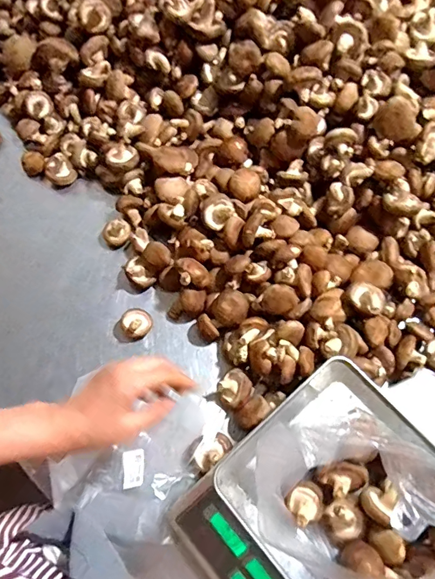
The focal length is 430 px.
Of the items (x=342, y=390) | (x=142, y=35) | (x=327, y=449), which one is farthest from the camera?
(x=142, y=35)

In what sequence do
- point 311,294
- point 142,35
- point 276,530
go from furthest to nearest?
point 142,35, point 311,294, point 276,530

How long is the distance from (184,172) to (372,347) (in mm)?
409

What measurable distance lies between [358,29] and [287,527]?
71.7 cm

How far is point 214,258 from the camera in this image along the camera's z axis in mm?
689

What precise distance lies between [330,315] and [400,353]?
0.420 ft

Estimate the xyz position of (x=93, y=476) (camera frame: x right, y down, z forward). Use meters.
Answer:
(-0.174, 0.263, 0.605)

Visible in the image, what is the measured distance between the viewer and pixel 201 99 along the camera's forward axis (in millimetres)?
752

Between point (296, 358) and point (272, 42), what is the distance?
519 millimetres

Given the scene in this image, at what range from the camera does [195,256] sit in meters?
0.690

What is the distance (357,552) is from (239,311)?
33.0cm

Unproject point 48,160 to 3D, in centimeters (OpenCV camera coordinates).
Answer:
(-29.9, -22.8, 76.3)

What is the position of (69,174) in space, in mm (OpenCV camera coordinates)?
(-262, -205, 765)

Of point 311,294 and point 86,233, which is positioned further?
point 86,233

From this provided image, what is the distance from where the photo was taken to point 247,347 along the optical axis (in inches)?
24.95

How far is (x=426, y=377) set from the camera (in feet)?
2.560

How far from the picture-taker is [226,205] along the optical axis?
674 mm

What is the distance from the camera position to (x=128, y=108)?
75.8cm

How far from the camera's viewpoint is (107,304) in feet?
2.286

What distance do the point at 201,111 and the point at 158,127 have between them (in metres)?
0.081

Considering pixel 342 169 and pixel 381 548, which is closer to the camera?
pixel 381 548

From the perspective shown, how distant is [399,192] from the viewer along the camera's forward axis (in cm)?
66.4

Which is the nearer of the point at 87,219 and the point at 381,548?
the point at 381,548
